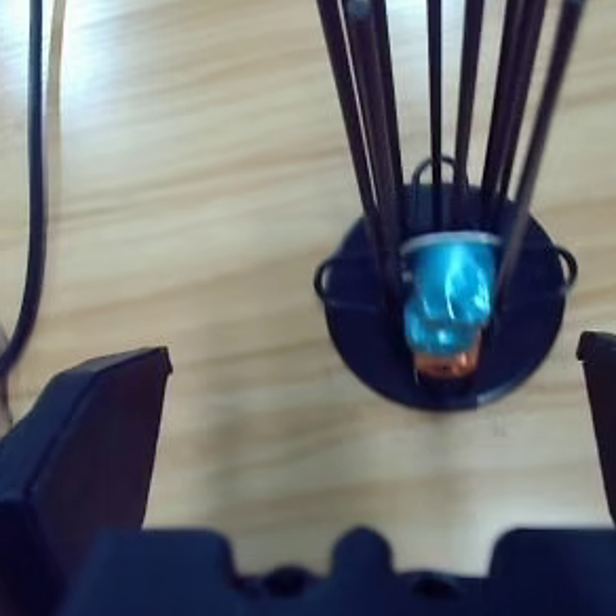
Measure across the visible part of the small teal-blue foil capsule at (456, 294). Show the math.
True size ≈ 2.8 cm
Edges: (410, 294), (492, 294)
Size in pixels = 492 - 410 = 82 px
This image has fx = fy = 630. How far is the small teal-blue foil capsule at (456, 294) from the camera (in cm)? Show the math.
Distance = focal length * true size / size in pixels = 630 * 2.8 / 82 = 21.5 cm
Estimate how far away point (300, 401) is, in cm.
29.4
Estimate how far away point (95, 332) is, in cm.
31.2
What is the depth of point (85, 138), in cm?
33.9
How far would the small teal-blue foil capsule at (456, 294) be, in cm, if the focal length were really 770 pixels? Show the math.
Distance = focal length * true size / size in pixels = 770 * 2.8 / 82 = 26.3 cm
